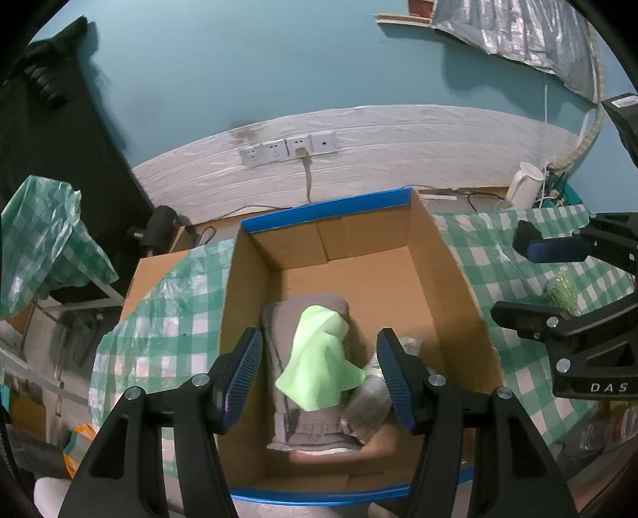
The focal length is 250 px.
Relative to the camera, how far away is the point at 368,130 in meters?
0.723

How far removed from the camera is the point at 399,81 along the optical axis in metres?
0.567

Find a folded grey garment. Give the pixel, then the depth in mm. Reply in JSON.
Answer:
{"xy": [307, 422], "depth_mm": 198}

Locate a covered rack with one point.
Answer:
(43, 243)

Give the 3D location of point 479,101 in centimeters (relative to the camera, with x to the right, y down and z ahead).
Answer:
(57.8, -59.7, 57.0)

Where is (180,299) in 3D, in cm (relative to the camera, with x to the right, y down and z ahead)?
(-23.8, 5.3, 37.6)

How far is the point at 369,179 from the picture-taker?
890 millimetres

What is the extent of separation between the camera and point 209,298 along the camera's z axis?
37.5cm

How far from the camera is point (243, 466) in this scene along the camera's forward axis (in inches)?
6.47

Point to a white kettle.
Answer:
(524, 185)

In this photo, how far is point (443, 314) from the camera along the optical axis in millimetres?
248

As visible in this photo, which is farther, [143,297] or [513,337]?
[143,297]

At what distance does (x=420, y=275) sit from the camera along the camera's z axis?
318 mm

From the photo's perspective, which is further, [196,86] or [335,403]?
[196,86]

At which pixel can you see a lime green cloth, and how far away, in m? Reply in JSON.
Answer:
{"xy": [319, 366], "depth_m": 0.197}

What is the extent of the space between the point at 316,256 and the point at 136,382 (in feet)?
1.211

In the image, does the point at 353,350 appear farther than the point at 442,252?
Yes

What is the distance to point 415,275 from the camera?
329mm

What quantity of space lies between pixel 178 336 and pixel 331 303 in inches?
10.05

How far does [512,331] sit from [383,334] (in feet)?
0.944

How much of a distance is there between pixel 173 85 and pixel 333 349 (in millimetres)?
875

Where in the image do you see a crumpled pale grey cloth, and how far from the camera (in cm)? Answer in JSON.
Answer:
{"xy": [375, 394], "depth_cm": 20.1}
